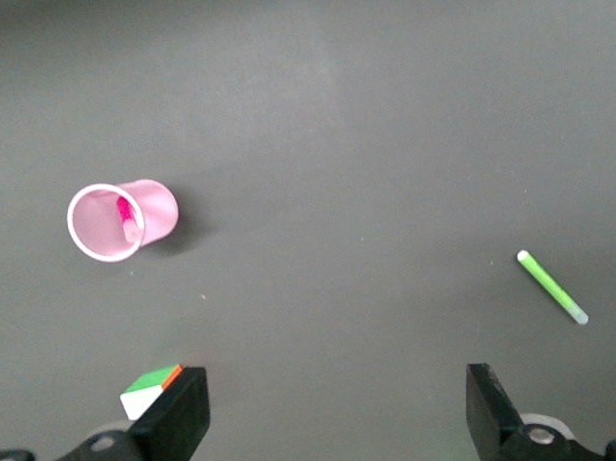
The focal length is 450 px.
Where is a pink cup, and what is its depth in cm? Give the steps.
Pixel: (92, 218)
Opposite edges: (119, 185), (126, 257)
Span in pixels = √((126 - 119)² + (257 - 185)²) = 72 px
Actual span ≈ 8.4 cm
Distance = focal length × actual span / span in pixels = 450 × 8.4 / 72 = 52.5 cm
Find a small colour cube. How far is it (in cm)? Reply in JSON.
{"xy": [149, 387], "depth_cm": 59.4}
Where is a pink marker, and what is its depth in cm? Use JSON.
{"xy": [134, 233], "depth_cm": 55.9}
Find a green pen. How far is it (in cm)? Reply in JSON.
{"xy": [528, 262], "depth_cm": 58.4}
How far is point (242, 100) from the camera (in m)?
0.574
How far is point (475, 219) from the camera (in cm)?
58.9
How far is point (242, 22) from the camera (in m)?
0.556
